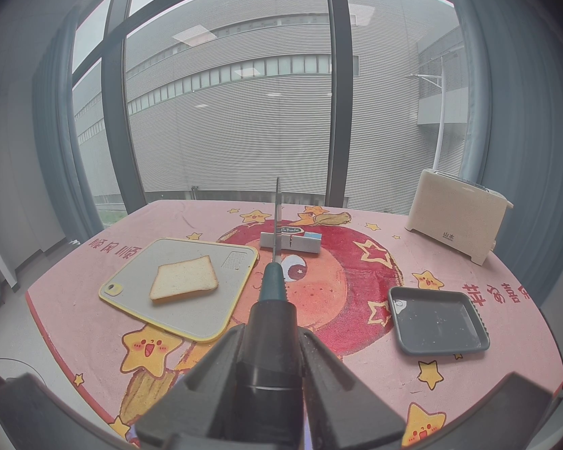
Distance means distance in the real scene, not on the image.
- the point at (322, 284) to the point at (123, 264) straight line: 38.8 centimeters
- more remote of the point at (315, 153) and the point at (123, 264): the point at (315, 153)
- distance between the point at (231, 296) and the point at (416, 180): 97.9 centimeters
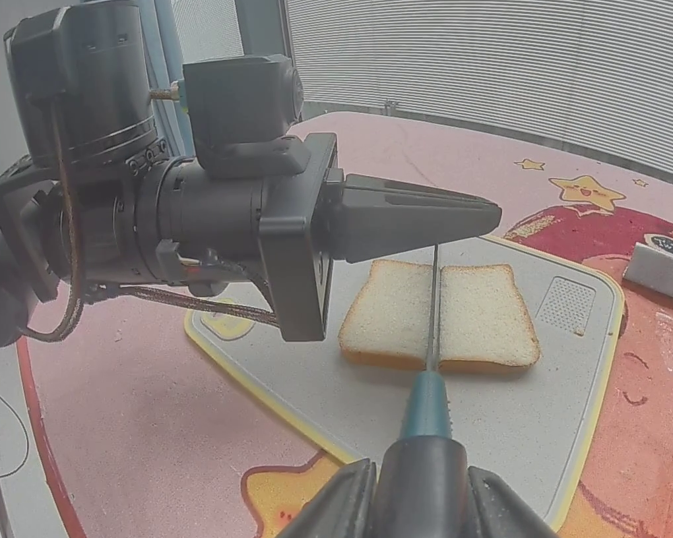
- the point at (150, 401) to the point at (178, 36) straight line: 190.3 centimeters
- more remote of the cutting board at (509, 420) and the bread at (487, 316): the bread
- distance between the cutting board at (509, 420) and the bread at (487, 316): 5.9 centimeters
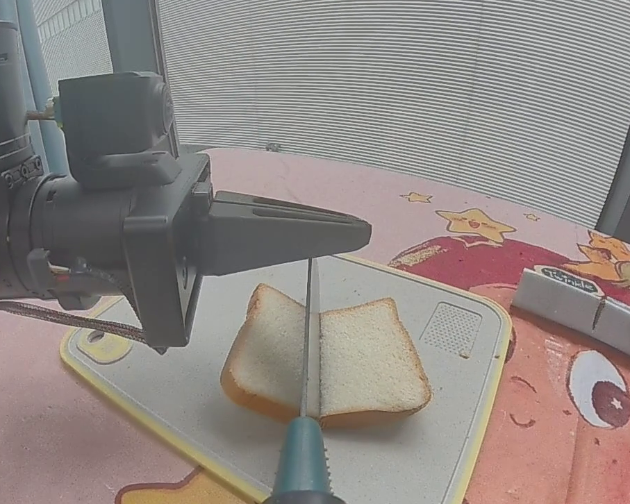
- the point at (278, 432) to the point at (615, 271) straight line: 36.3 centimeters
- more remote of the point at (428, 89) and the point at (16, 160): the point at (428, 89)
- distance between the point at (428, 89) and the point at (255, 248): 82.7 centimeters
